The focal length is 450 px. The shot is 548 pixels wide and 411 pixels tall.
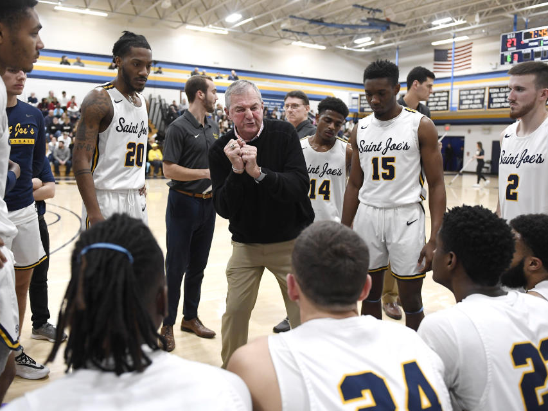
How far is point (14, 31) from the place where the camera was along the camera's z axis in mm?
1835

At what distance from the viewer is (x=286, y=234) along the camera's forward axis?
9.30 feet

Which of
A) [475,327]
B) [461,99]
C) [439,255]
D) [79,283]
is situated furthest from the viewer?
[461,99]

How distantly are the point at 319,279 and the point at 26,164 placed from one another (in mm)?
2620

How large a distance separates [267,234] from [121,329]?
1777 mm

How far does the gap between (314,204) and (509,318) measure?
2675 millimetres

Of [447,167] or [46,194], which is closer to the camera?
[46,194]

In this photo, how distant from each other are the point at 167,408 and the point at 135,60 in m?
2.68

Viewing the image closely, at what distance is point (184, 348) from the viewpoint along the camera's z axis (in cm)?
350

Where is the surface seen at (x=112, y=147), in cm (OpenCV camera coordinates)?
(-112, -40, 315)

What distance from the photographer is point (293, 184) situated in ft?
8.68

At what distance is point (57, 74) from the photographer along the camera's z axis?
63.3ft

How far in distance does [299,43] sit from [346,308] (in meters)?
25.8

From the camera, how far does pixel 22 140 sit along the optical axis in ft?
10.0

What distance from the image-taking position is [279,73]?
26491 mm

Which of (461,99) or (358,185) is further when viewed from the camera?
(461,99)

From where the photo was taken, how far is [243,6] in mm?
21061

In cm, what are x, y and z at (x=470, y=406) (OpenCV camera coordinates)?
(66, 67, 152)

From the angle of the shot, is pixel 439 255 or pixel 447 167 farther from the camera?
pixel 447 167

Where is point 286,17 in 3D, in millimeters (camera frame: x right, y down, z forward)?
(599, -8778, 21229)

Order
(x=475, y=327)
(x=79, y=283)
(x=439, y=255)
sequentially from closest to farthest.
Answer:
(x=79, y=283) → (x=475, y=327) → (x=439, y=255)

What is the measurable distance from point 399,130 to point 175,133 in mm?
1753

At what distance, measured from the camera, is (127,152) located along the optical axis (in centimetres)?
321
